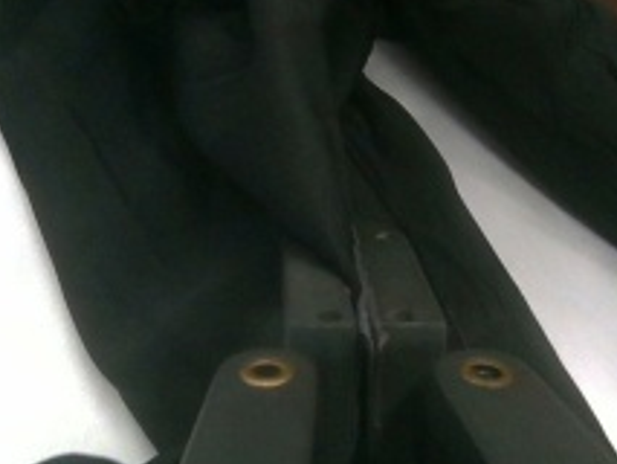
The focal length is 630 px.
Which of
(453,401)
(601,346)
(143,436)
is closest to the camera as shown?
(453,401)

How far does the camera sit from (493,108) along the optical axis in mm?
224

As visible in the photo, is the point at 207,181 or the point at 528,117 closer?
the point at 207,181

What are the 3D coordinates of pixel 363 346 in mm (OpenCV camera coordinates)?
(7, 15, 82)

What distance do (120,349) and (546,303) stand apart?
14.2 cm

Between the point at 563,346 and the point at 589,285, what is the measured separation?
0.030 meters

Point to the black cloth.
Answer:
[302, 160]

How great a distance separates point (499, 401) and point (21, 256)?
91 millimetres

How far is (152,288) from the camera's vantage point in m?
0.122

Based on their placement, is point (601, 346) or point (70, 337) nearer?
point (70, 337)

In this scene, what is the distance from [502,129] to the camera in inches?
8.90

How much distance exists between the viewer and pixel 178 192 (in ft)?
0.446

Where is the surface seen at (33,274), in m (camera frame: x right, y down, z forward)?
(-0.052, 0.008, 0.116)

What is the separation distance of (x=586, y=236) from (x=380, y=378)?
17.5 cm

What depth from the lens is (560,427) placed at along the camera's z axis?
6.3 cm

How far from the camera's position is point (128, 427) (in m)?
0.111

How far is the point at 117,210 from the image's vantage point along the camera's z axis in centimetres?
13.0

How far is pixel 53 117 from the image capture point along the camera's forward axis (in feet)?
0.443
